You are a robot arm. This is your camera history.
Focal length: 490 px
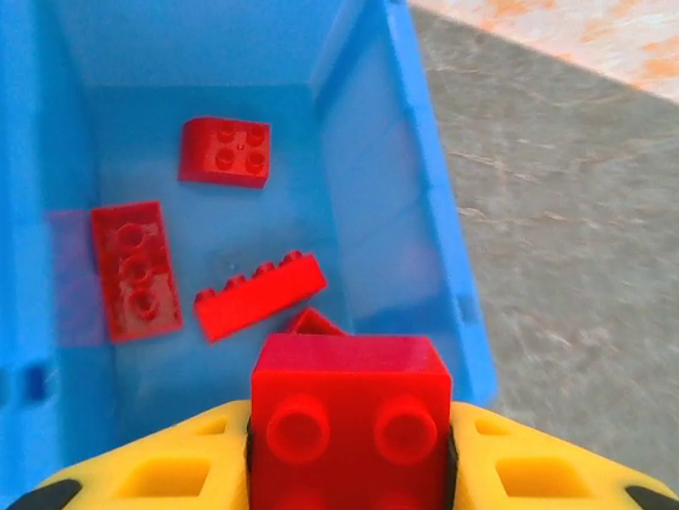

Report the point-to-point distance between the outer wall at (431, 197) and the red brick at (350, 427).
That's roughly 13.0 centimetres.
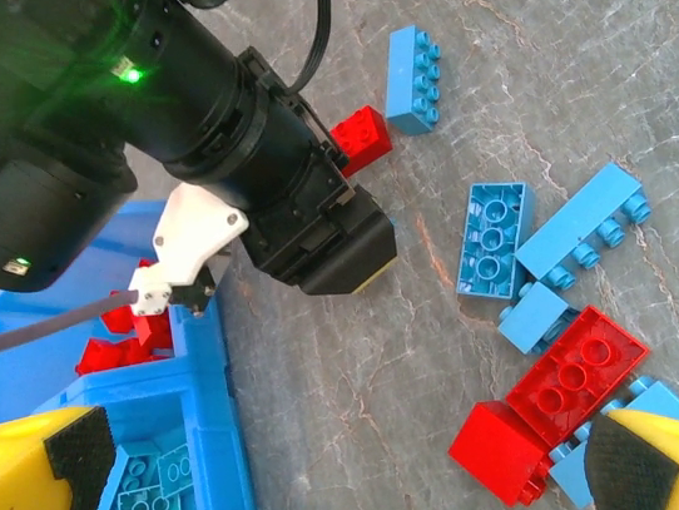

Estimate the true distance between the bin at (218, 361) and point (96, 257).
Around 16.3 centimetres.
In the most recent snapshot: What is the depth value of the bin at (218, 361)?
The bin at (218, 361) sits about 37.8 centimetres away.
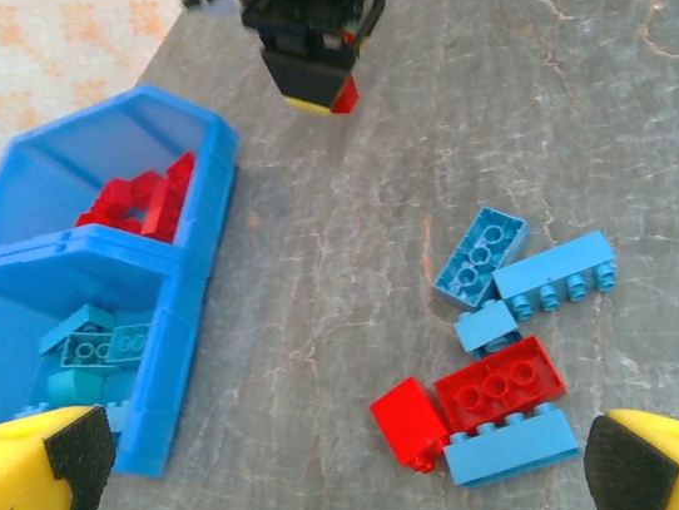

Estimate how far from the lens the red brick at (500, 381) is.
The red brick at (500, 381) sits about 27.4 centimetres away.
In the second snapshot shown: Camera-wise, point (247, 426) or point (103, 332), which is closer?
Point (247, 426), I think.
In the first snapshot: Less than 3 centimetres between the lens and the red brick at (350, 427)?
no
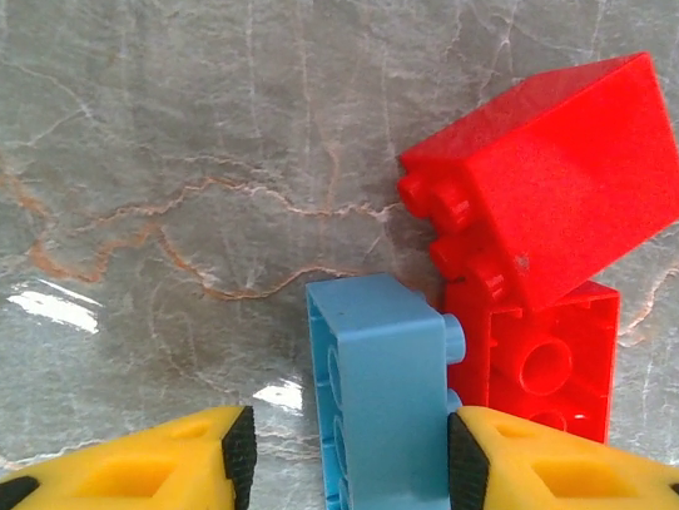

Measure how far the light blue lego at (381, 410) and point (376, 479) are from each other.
Just about 1.4 centimetres.
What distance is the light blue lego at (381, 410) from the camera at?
8.5 centimetres or so.
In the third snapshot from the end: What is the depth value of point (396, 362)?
Roughly 31.6 centimetres.
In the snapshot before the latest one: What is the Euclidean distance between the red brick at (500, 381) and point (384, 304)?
10.3 centimetres
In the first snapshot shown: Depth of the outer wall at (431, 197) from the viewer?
About 19.1 centimetres from the camera.
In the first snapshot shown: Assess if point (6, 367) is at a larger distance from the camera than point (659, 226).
no
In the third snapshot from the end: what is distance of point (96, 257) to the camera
Its depth is about 44.4 centimetres.
